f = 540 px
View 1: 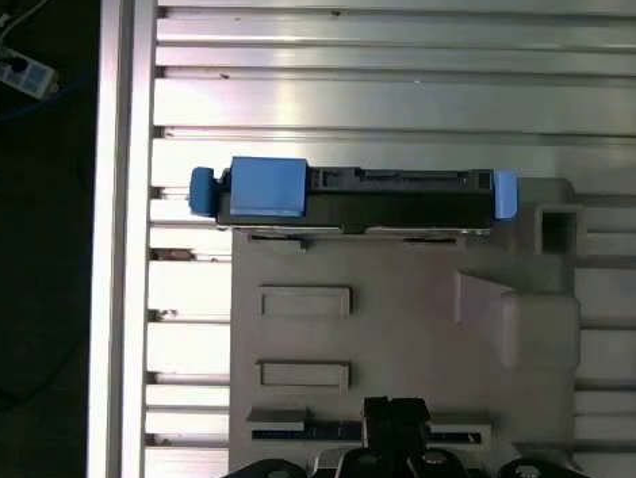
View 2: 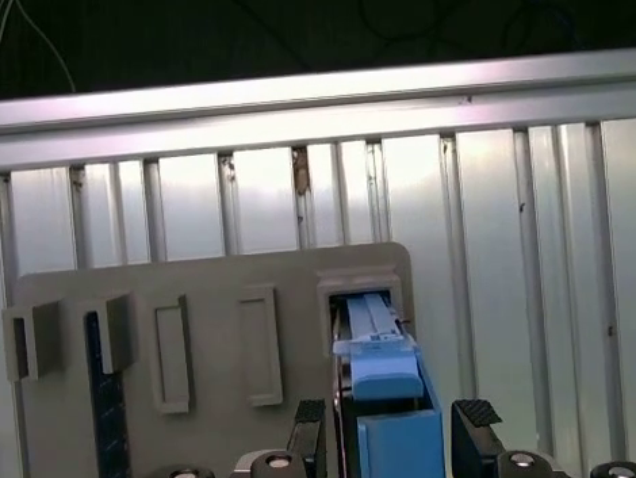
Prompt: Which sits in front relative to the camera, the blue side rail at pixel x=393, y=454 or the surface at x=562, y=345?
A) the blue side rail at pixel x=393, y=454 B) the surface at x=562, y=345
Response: A

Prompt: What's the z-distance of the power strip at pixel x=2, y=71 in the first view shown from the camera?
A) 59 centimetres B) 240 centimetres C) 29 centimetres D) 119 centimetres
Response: D

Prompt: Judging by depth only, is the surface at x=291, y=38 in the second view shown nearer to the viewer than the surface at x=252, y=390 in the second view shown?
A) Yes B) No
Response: B

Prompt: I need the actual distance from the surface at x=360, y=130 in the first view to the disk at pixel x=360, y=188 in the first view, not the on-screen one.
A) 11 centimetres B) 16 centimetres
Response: B

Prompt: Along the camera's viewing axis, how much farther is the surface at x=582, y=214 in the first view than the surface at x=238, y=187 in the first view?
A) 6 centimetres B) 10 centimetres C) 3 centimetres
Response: B

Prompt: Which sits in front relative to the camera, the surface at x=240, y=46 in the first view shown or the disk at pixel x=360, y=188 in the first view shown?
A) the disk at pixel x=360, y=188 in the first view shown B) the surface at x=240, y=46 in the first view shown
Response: A

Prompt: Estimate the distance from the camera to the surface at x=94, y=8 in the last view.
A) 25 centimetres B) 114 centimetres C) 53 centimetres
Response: B

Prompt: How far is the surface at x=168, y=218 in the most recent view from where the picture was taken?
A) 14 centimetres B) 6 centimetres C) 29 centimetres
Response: C

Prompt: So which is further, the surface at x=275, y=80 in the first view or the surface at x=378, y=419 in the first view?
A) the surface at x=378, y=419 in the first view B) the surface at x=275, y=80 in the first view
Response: B

